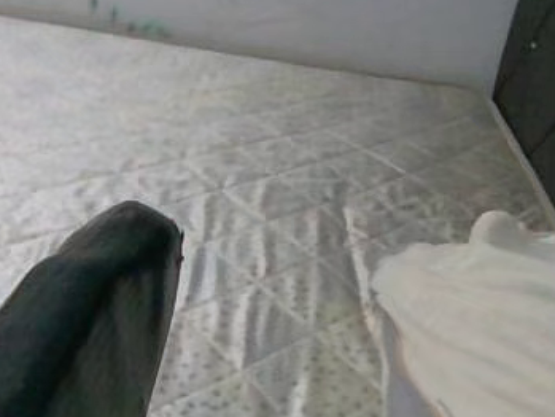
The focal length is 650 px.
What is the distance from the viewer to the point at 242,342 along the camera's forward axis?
2.192 feet

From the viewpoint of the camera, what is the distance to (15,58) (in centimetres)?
120.8

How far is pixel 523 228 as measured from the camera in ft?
2.040

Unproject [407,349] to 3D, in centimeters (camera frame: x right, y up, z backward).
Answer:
(11.1, -11.9, -54.0)

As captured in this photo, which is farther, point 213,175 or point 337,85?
point 337,85

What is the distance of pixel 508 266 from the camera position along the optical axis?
54.8 cm

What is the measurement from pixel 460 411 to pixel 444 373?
4.4 centimetres

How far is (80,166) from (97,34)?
540 millimetres

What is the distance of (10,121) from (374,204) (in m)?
0.555

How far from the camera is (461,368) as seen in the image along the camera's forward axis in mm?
471

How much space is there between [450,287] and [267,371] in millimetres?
205

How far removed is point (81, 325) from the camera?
0.069 meters

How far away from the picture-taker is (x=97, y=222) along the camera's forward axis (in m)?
0.093

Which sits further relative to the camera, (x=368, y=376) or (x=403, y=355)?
(x=368, y=376)

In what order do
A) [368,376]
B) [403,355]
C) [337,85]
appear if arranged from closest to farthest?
[403,355] → [368,376] → [337,85]

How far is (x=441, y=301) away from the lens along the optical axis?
0.542 metres

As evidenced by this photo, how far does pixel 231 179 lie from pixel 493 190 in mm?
412

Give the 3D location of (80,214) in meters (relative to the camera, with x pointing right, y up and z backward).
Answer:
(-0.239, -0.007, -0.826)

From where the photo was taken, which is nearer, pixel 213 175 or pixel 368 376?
pixel 368 376

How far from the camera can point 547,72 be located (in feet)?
3.485

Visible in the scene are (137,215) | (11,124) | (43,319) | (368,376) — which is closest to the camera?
(43,319)

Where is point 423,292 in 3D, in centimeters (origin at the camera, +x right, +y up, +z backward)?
(13.2, -7.5, -57.2)
